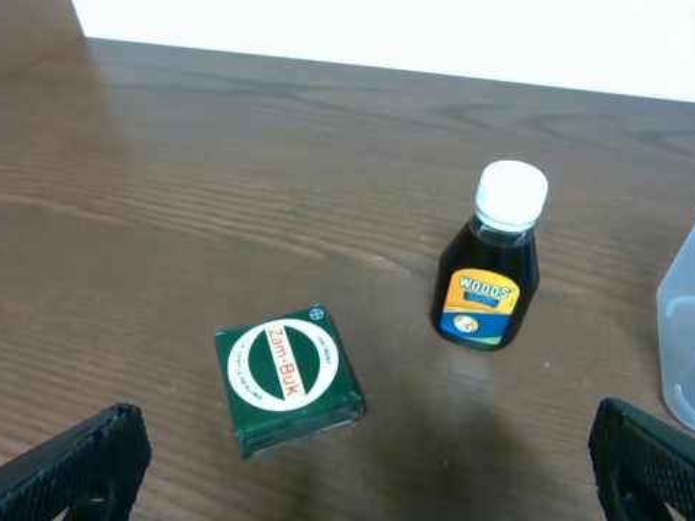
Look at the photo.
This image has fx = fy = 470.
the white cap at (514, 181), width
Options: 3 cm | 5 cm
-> 3 cm
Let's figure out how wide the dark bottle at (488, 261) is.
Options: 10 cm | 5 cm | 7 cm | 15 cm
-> 5 cm
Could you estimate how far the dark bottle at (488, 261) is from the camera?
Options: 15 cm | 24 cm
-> 24 cm
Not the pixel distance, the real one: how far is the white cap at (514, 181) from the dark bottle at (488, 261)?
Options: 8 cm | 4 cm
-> 4 cm
